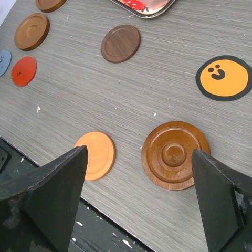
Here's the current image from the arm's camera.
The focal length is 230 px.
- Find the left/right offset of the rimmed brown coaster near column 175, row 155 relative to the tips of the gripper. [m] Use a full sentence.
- The horizontal offset in the image from the tool tip to the rimmed brown coaster near column 175, row 155 is 0.055 m right.
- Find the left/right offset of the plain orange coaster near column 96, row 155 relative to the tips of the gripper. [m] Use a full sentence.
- The horizontal offset in the image from the tool tip to the plain orange coaster near column 96, row 155 is 0.080 m left.
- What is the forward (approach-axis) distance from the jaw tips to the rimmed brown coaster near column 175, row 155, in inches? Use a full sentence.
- The approach depth from the fingertips to the rimmed brown coaster near column 175, row 155 is about 4.4 in.
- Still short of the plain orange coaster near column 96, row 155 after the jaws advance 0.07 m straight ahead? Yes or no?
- Yes
